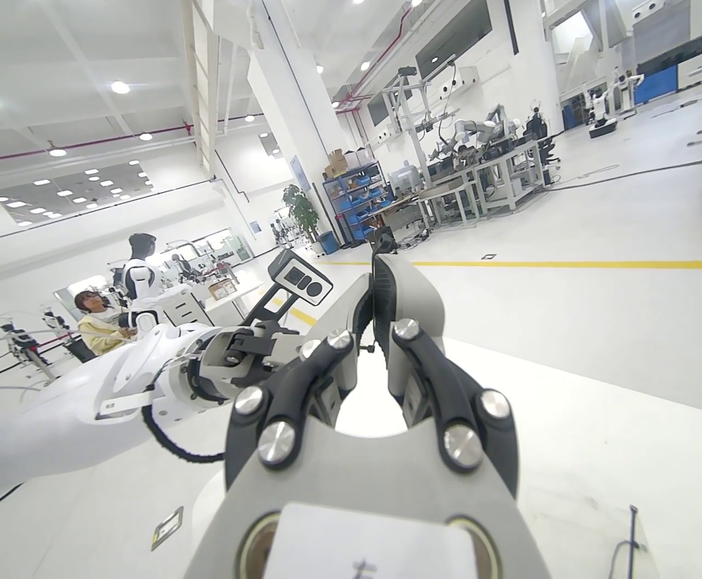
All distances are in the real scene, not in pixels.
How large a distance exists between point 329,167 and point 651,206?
474.6 centimetres

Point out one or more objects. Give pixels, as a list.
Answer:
- spare ties (630, 526)

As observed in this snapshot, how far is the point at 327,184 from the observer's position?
5.179 meters

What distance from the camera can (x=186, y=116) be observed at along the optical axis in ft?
21.378

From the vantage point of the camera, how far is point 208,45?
4606mm

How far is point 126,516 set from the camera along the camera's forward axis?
4.445 feet

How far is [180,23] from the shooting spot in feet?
15.088

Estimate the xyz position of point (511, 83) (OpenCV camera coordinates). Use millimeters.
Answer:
(3408, -4577, 5944)

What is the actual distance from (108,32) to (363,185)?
5018 mm

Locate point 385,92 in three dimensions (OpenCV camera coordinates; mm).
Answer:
(217, -2809, 3838)

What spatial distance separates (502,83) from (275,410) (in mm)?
8218

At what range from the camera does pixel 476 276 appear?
90.73 inches

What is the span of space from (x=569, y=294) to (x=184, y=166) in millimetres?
8663

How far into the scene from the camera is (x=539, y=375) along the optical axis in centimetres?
44.1

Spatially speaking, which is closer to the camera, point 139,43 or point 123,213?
point 139,43

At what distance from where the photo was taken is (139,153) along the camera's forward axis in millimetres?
6117

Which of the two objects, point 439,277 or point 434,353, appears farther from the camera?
point 439,277

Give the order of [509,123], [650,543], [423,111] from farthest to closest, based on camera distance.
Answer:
1. [423,111]
2. [509,123]
3. [650,543]
